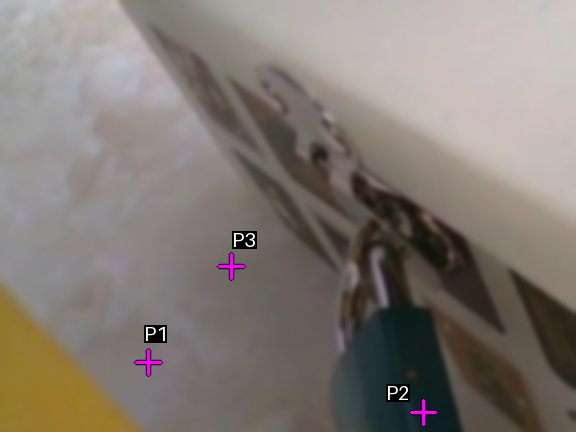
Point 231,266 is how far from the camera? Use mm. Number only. 213
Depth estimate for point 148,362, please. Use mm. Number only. 201
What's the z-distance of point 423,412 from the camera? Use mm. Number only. 87
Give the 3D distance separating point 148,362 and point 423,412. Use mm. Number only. 124
